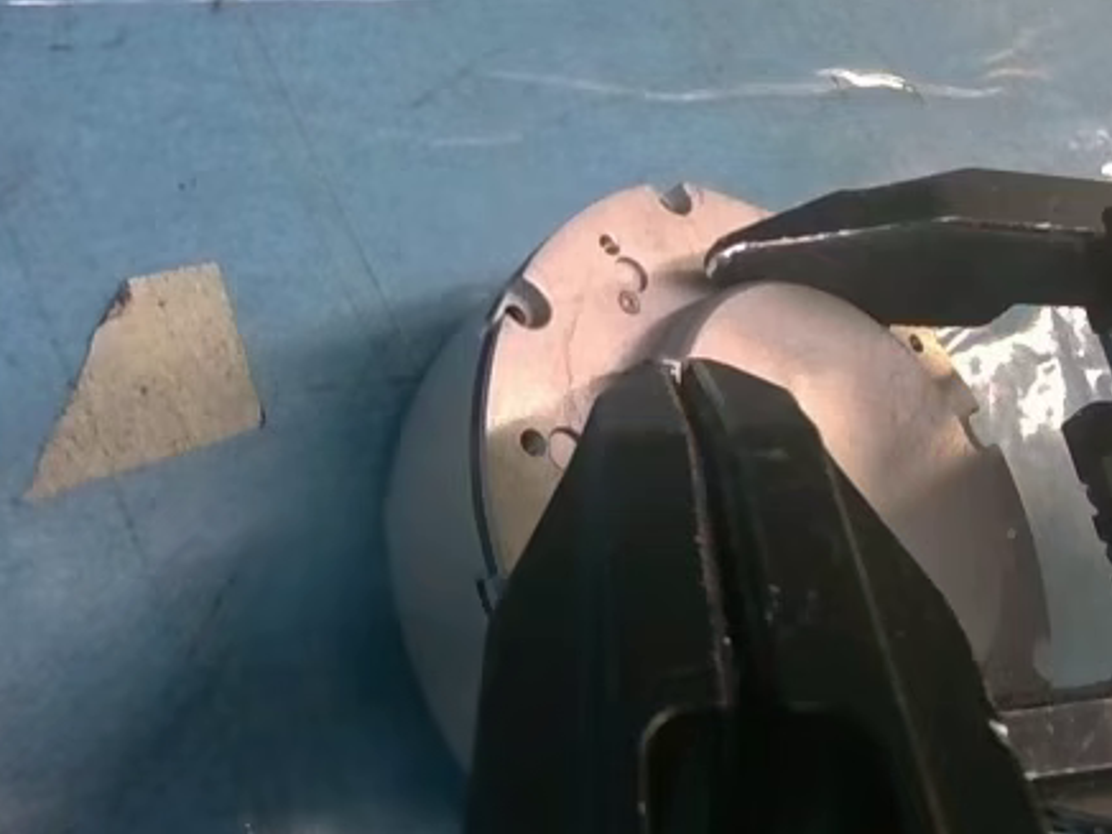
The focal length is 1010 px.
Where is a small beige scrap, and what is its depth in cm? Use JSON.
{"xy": [164, 383], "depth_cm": 12.6}
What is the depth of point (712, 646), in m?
0.061
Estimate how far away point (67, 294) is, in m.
0.124
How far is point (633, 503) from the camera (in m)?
0.073
